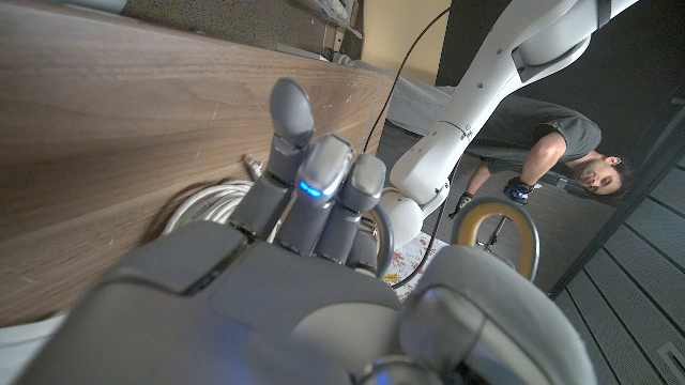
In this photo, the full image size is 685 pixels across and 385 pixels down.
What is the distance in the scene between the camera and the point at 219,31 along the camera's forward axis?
1094 millimetres

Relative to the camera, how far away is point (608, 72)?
139.6cm

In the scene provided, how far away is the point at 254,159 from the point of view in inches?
10.91

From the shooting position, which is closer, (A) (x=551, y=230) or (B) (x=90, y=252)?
(B) (x=90, y=252)

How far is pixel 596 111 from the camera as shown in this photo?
4.817 feet

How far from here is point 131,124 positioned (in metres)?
0.162

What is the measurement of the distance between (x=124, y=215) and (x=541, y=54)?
525 millimetres

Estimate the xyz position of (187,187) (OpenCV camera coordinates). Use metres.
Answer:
(-0.147, -0.011, 0.220)

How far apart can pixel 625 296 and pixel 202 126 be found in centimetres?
228.7

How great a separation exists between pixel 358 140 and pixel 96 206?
1.864ft

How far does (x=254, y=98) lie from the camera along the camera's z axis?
25.6cm

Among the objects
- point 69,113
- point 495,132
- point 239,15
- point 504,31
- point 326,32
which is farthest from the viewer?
point 326,32

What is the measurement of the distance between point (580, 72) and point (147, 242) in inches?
84.54

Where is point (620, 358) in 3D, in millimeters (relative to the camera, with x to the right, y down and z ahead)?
(1545, 826, 1346)

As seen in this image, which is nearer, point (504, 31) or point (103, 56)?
point (103, 56)

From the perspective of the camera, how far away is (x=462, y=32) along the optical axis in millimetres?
1669

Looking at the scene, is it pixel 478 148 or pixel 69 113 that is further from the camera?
pixel 478 148

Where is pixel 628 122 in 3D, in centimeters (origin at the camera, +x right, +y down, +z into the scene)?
(169.3, -43.5, 142.9)

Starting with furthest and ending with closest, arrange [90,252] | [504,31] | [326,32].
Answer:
[326,32]
[504,31]
[90,252]

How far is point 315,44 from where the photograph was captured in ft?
5.849

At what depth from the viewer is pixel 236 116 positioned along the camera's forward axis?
241 millimetres

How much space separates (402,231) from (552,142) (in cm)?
131.2

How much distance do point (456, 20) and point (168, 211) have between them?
2.085 m
